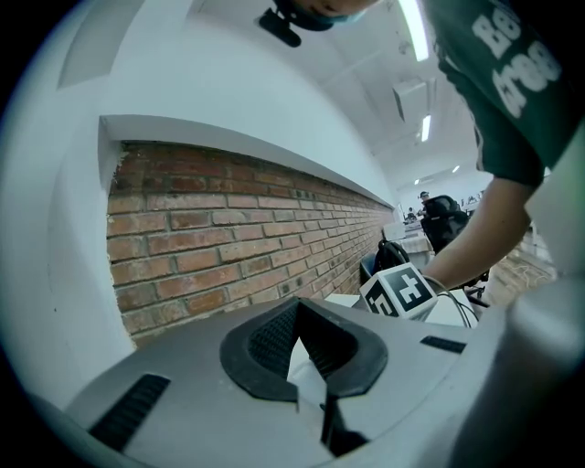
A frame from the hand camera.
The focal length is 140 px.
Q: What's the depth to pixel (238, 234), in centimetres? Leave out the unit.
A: 44.2
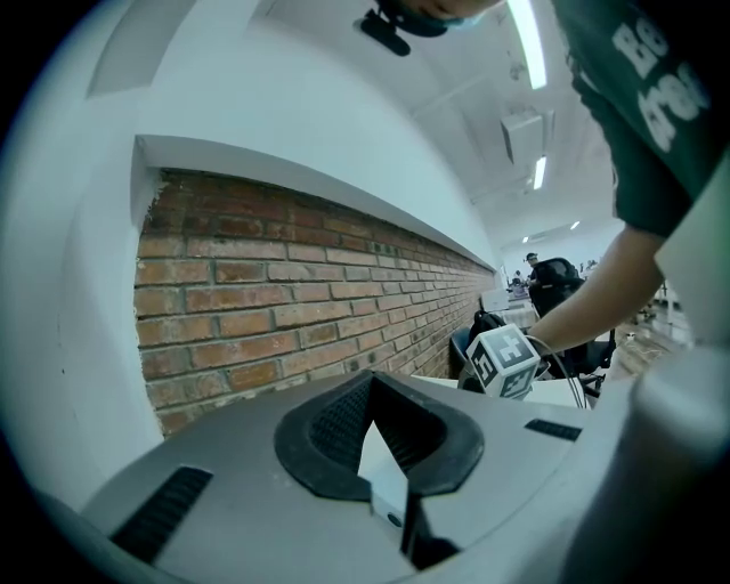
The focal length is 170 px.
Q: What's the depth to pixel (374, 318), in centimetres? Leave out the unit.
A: 61.9
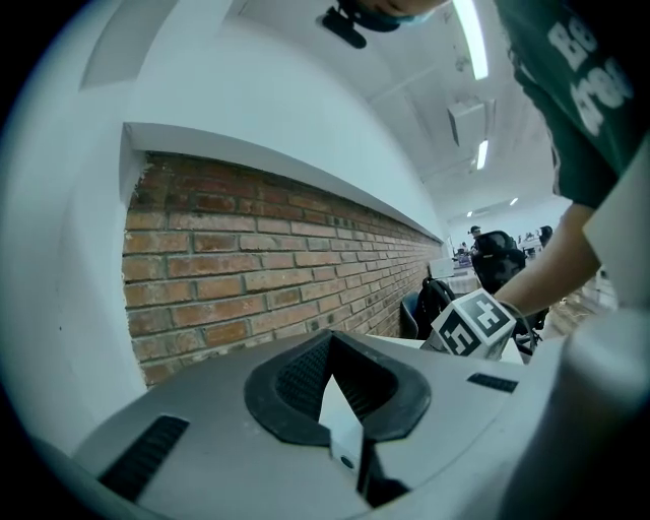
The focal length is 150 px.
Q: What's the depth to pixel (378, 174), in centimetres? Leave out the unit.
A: 86.3
